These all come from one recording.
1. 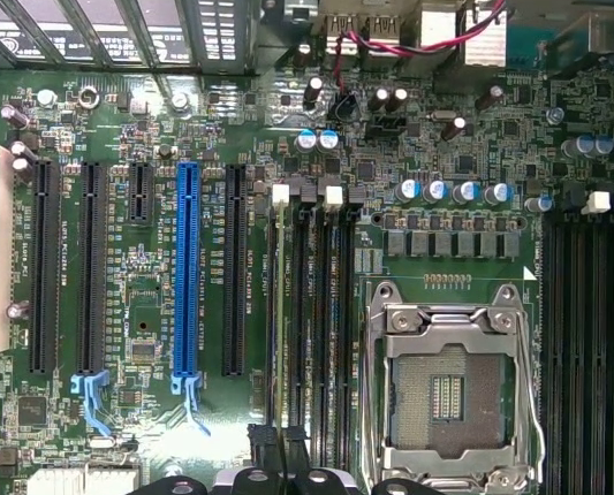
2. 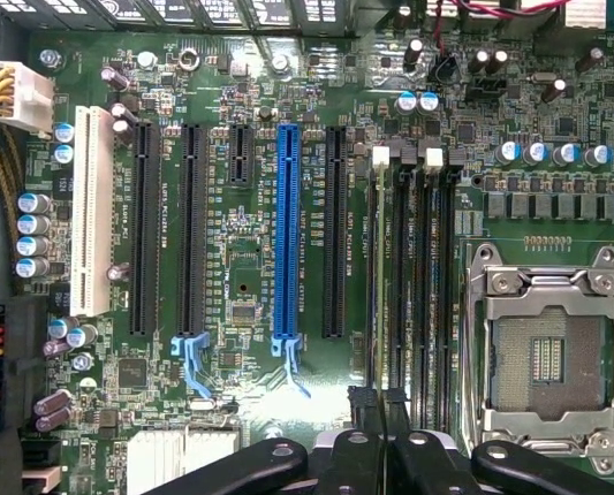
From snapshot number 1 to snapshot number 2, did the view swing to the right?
No.

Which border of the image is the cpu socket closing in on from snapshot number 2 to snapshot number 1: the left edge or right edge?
Left edge.

